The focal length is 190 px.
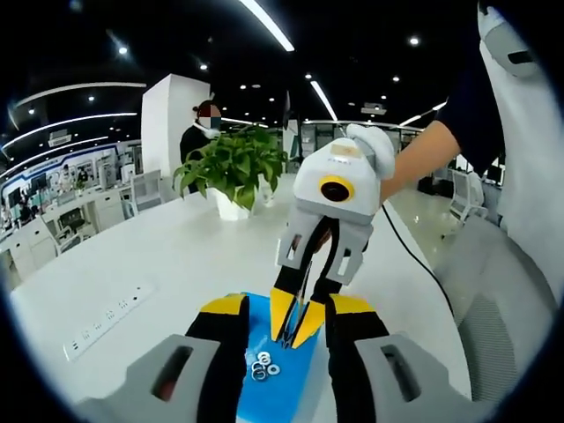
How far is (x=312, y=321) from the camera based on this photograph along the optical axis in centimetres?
13.2

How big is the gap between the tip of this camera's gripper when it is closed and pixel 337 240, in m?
0.076

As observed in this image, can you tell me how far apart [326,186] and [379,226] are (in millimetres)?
522

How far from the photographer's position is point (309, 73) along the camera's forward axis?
3.095 metres

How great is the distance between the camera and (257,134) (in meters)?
0.589

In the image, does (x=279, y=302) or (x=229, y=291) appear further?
(x=229, y=291)

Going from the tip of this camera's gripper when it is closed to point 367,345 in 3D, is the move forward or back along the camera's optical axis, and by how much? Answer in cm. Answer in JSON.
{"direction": "back", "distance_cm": 6.1}

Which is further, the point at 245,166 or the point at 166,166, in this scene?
the point at 166,166

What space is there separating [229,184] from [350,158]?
1.517 ft

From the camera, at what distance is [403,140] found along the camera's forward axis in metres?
4.841

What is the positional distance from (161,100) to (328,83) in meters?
3.521

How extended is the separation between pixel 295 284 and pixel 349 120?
615.5 cm

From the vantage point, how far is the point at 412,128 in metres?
4.564

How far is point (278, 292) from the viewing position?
0.150 meters

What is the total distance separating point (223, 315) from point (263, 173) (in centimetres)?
53.9

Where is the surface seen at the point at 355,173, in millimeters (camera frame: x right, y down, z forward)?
(51, -28, 126)

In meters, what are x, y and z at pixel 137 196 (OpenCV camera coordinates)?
(-1.914, -0.211, 1.848)

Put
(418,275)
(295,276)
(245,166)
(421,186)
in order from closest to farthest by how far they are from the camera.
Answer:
1. (295,276)
2. (418,275)
3. (245,166)
4. (421,186)

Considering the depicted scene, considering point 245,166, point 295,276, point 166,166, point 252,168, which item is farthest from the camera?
point 166,166

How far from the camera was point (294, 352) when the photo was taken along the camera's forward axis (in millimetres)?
195

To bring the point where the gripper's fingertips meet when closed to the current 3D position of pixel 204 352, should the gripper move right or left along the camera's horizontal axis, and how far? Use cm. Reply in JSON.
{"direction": "left", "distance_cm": 3.3}

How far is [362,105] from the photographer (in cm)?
447.4

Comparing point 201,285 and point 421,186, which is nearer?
point 201,285

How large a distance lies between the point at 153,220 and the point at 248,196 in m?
0.488

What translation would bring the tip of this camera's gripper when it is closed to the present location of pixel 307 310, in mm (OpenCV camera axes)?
(14, 22, 22)

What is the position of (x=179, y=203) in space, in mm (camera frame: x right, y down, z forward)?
(-601, -52, 931)

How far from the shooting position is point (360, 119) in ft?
16.660
